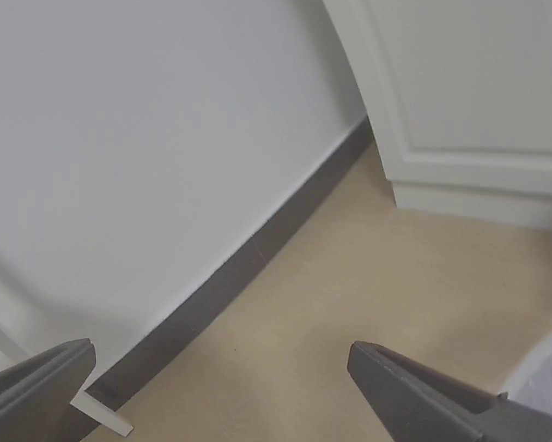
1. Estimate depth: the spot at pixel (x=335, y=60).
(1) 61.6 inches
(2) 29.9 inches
2
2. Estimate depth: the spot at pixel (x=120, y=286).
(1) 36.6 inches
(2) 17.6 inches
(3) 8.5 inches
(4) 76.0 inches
2
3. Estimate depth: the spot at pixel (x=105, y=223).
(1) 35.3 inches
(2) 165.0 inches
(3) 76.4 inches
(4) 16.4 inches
4
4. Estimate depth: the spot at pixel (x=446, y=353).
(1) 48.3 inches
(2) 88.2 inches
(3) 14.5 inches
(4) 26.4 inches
3
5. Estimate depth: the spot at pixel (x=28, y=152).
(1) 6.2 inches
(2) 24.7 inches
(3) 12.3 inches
3
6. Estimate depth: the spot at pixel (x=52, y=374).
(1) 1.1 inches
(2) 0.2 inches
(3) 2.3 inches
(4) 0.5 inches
3
